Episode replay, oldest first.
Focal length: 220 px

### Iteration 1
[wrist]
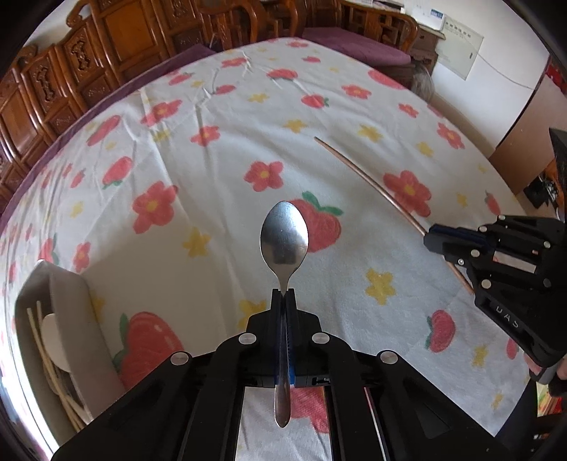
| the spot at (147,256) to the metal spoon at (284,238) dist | 12 centimetres |
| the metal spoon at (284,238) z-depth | 13 centimetres |
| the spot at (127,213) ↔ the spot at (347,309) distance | 22 centimetres |

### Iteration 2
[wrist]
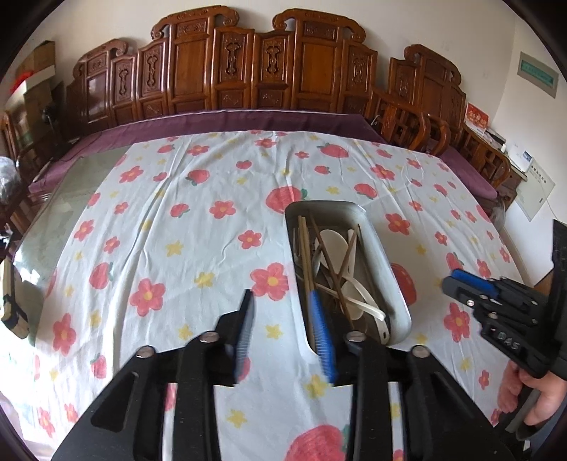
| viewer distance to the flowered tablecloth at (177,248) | 30 centimetres |
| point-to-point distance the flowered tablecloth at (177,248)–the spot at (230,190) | 15 centimetres |
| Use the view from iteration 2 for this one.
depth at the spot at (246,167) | 44 centimetres |
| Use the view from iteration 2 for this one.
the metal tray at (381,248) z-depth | 26 centimetres |
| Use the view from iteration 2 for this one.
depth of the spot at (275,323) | 24 centimetres |
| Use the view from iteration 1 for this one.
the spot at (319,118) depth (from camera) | 22 centimetres |
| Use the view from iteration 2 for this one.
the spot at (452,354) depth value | 22 centimetres |
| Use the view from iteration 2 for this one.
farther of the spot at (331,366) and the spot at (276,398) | the spot at (276,398) |
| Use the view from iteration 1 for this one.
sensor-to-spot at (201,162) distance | 20 centimetres |
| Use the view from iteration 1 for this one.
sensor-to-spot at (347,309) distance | 14 centimetres |
